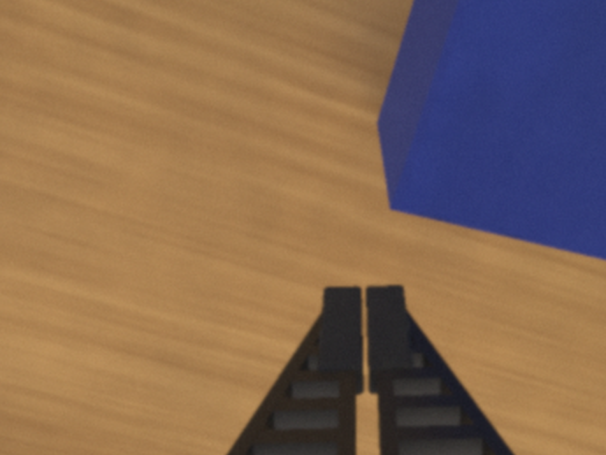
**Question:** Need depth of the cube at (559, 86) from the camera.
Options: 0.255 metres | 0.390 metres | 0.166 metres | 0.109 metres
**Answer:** 0.109 metres

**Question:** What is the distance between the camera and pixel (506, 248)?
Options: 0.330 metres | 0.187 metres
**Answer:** 0.187 metres

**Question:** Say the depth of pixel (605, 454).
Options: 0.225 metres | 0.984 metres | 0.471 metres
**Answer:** 0.225 metres

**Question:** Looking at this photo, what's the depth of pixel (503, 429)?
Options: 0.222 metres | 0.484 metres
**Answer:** 0.222 metres

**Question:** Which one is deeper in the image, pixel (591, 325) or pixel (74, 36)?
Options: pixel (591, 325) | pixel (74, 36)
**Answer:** pixel (591, 325)

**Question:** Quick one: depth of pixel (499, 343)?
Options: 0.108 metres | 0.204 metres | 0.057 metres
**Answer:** 0.204 metres

